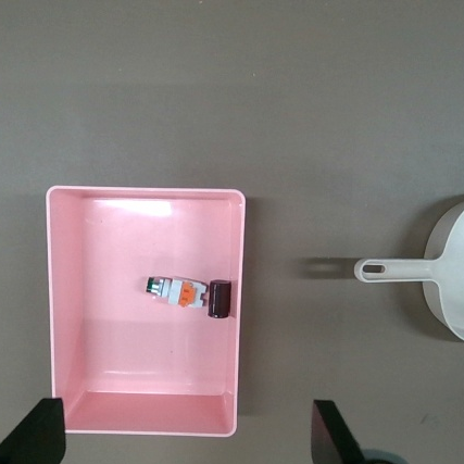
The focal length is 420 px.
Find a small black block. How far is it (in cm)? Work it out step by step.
Pixel: (221, 299)
Edges: (218, 318), (220, 281)
Apparent size = √((220 − 218)² + (318 − 281)²) = 37 px
Real size ≈ 5.3 cm
Distance from the camera = focal length × real size ÷ apparent size = 420 × 5.3 ÷ 37 = 60.2 cm
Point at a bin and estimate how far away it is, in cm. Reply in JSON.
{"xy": [187, 417], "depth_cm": 59.0}
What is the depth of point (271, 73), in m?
0.590
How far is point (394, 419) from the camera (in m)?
0.664
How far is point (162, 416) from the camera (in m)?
0.587
